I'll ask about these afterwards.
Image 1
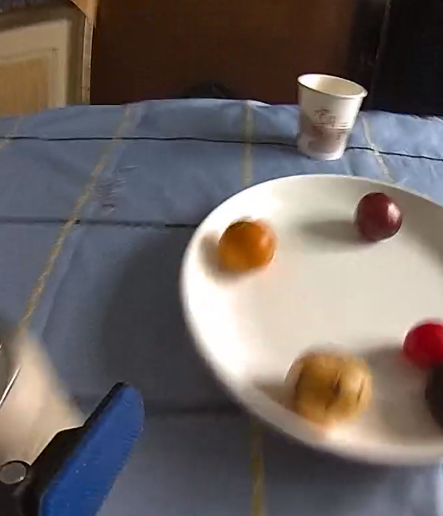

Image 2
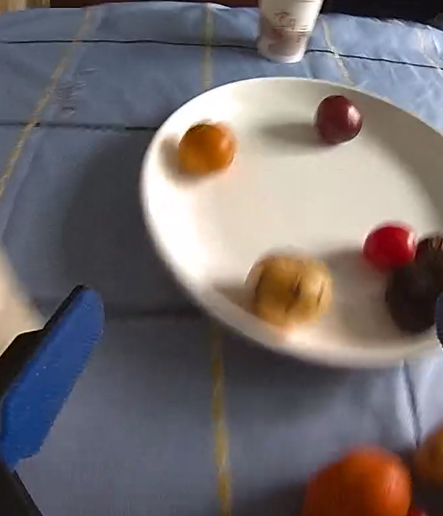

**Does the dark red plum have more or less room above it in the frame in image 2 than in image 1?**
less

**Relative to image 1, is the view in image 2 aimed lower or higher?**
lower

